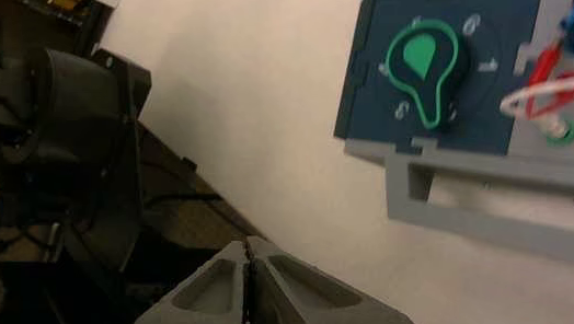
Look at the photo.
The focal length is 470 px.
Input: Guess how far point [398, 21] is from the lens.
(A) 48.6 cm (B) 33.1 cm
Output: B
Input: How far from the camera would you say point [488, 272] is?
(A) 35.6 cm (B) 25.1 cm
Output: A
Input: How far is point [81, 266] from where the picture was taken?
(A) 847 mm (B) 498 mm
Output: B
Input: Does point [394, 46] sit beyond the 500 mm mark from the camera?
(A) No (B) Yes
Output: A
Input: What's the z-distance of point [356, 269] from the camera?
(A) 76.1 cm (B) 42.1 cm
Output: B
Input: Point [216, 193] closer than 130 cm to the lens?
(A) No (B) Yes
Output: B
